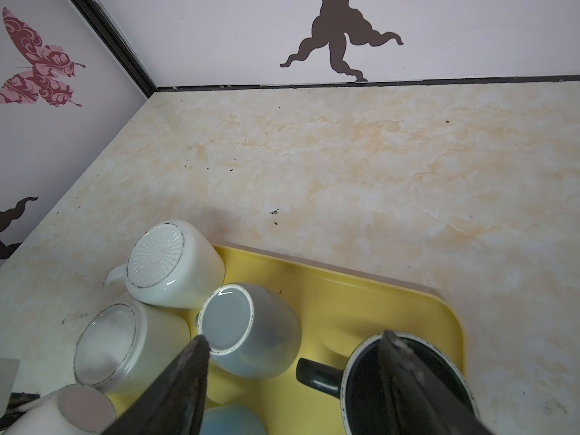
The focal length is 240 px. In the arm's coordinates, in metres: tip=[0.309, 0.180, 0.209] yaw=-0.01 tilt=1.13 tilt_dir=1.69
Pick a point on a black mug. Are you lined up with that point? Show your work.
Black mug: pixel (354, 384)
Where the gripper would land if lowered straight down: (333, 376)
Offset right in the picture ~ 0.015 m
Offset up in the picture ~ -0.006 m
Picture right, in the arm's axes = (cos(yaw), sin(yaw)) = (cos(-0.01), sin(-0.01)) = (1.000, -0.010)
Picture up, in the arm's axes = (-sin(yaw), cos(yaw)) = (0.010, 1.000)
Move = offset right * picture right + offset up * picture up = 0.015 * (1.000, -0.010) + (-0.006) * (0.010, 1.000) = (0.015, -0.006) m
Target = tip + move = (0.309, 0.180) + (0.015, -0.006) = (0.324, 0.174) m
Distance to move = sqrt(0.015**2 + (-0.006)**2) = 0.016 m
Lined up (within 0.02 m)? 0.016 < 0.02, so yes
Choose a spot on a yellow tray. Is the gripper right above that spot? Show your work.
Yellow tray: pixel (347, 307)
Where the gripper would land if lowered straight down: (333, 376)
Offset right in the picture ~ 0.010 m
Offset up in the picture ~ 0.068 m
Picture right, in the arm's axes = (cos(yaw), sin(yaw)) = (cos(-0.01), sin(-0.01)) = (1.000, -0.010)
Picture up, in the arm's axes = (-sin(yaw), cos(yaw)) = (0.010, 1.000)
Move = offset right * picture right + offset up * picture up = 0.010 * (1.000, -0.010) + 0.068 * (0.010, 1.000) = (0.011, 0.068) m
Target = tip + move = (0.309, 0.180) + (0.011, 0.068) = (0.320, 0.248) m
Distance to move = sqrt(0.011**2 + 0.068**2) = 0.069 m
Lined up (within 0.02 m)? 0.069 >= 0.02, so no
